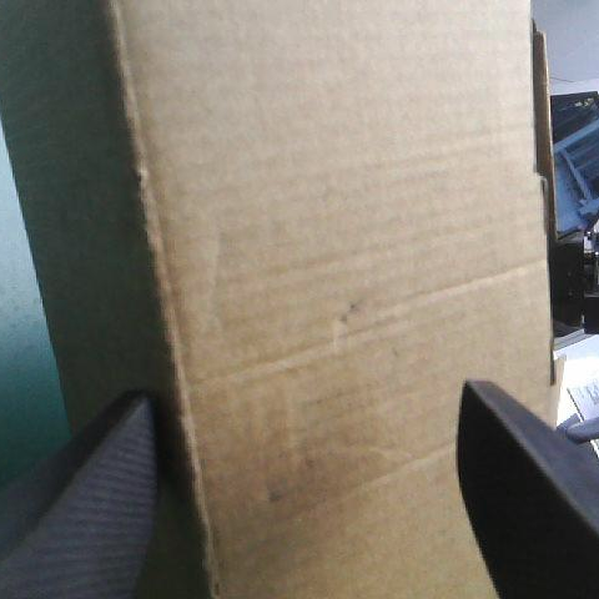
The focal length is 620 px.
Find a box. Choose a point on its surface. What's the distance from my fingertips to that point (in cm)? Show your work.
Where the fingertips would meet: pixel (310, 430), depth ~ 12.0 cm
Box: pixel (280, 196), depth ~ 11.9 cm
Ahead = object depth - fingertip depth = 11.9 - 12.0 = -0.1 cm
Right of the fingertips ~ -0.6 cm
Down from the fingertips ~ -4.5 cm
Straight-line distance = sqrt(ahead**2 + right**2 + down**2) = sqrt((-0.1)**2 + (-0.6)**2 + (-4.5)**2) = 4.5 cm
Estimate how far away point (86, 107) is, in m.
0.12
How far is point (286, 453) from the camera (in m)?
0.12
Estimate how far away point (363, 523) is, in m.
0.14
